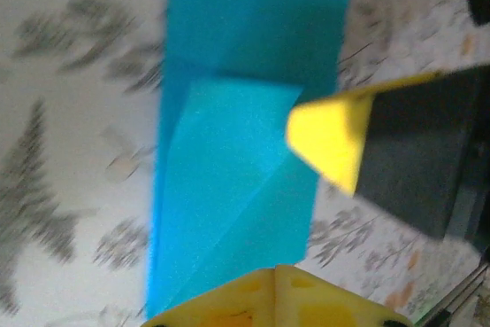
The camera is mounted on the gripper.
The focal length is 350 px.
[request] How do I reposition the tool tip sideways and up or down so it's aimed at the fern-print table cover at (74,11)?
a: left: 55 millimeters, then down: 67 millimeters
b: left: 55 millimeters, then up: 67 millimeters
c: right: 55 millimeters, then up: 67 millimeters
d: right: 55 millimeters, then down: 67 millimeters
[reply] b
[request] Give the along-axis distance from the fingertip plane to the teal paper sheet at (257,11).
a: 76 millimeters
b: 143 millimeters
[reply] a
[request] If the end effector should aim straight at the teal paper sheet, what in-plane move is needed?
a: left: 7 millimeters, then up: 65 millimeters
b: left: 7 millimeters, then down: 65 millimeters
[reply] a
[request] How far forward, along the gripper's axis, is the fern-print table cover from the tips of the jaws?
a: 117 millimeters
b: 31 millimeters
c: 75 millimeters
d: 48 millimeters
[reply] b
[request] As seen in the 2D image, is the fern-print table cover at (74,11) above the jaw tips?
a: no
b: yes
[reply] b
